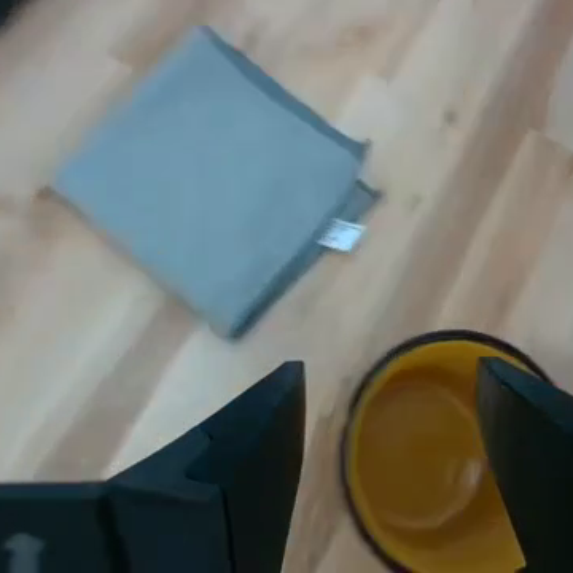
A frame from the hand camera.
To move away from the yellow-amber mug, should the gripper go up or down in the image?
up
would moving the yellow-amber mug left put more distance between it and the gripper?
no
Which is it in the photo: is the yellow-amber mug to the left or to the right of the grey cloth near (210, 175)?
right
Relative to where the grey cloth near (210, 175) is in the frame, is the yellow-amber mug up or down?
down
